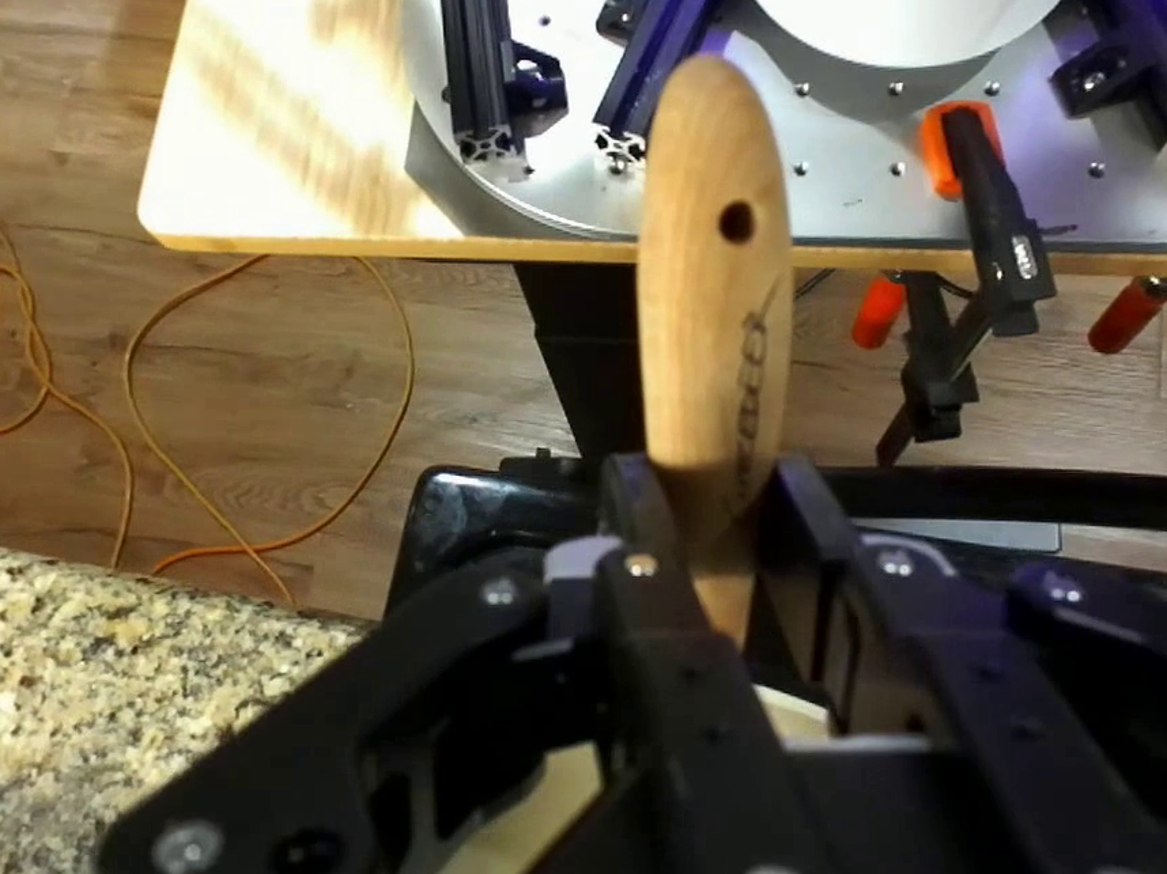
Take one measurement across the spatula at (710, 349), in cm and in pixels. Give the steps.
Physical span ≈ 2.3 cm
Opposite edges: (641, 349), (790, 349)
Span in the image = 790 − 641 = 149 px
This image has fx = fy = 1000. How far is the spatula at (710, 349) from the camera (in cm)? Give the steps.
Depth = focal length × physical span ÷ span in the image = 1000 × 2.3 ÷ 149 = 15.4 cm
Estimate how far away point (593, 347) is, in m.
0.702
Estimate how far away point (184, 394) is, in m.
1.477
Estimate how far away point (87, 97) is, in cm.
168.1
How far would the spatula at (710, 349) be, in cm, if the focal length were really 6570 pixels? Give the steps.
Depth = focal length × physical span ÷ span in the image = 6570 × 2.3 ÷ 149 = 101.4 cm
